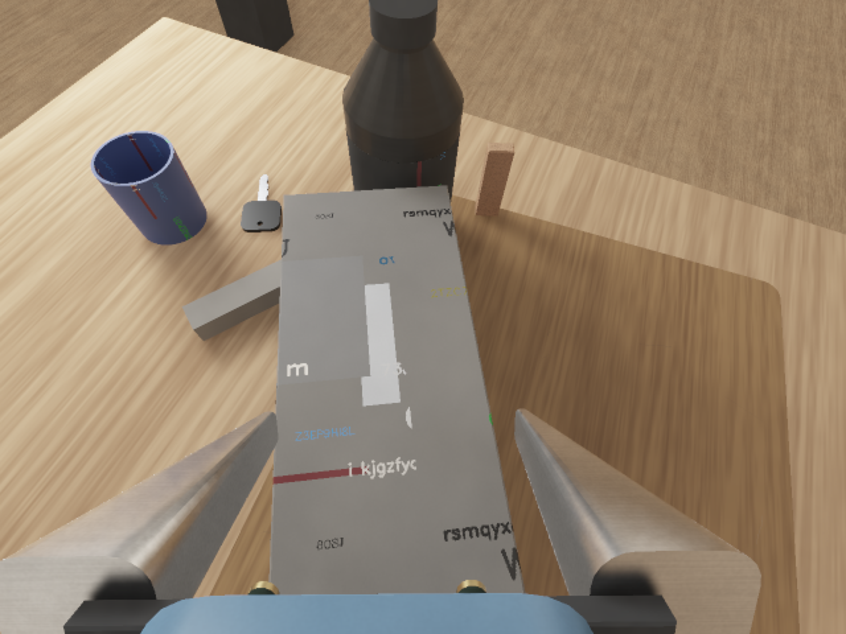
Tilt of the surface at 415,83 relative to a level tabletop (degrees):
58
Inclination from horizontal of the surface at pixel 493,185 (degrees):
90
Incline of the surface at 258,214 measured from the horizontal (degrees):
0
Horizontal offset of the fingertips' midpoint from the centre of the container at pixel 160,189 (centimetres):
24.6
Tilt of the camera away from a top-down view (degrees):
29
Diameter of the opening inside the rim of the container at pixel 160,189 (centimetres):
4.4
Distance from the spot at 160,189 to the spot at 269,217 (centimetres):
7.1
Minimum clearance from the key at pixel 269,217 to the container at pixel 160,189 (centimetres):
2.6
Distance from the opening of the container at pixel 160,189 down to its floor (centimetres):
5.5
